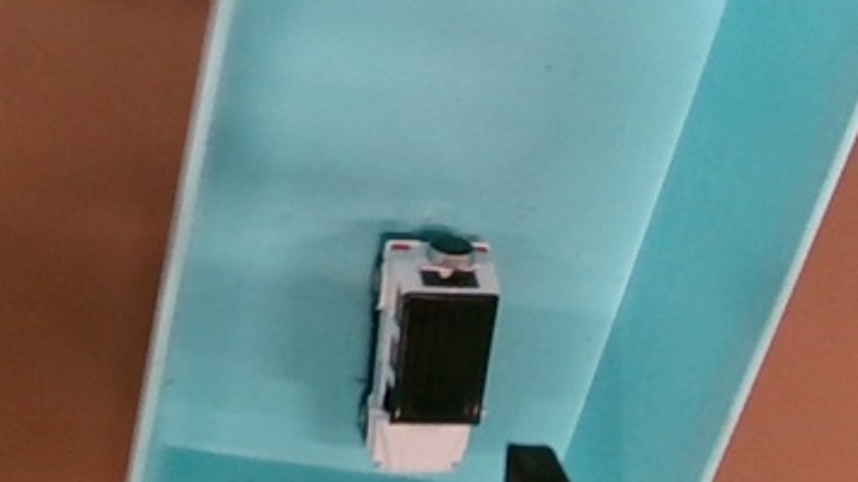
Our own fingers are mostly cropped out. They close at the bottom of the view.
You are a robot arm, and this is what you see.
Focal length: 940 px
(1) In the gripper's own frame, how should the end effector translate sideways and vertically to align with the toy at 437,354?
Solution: Go 7.5cm right and 7.1cm down.
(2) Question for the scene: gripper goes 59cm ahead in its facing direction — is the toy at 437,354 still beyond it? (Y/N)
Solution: N
